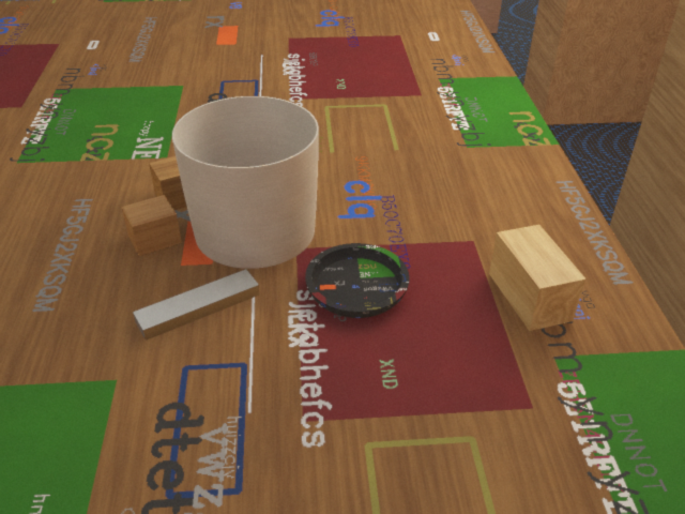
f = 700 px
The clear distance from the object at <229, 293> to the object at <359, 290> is 3.1 centimeters.
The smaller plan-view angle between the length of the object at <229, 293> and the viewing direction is 58°.
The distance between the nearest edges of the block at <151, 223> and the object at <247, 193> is 0.8 centimeters.
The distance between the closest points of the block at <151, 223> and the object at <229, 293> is 6.1 centimeters.
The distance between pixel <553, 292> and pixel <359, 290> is 12.6 centimeters.
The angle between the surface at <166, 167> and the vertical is 90°.
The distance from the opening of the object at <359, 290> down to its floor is 0.8 centimeters.
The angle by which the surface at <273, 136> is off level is 88°.
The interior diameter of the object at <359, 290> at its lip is 6.1 centimeters.
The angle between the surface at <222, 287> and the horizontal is 0°.
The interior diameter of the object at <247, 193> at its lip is 9.6 centimeters.
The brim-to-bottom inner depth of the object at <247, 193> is 7.9 centimeters.
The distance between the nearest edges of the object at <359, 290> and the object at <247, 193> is 1.9 centimeters.
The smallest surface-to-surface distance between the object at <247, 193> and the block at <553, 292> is 12.8 centimeters.
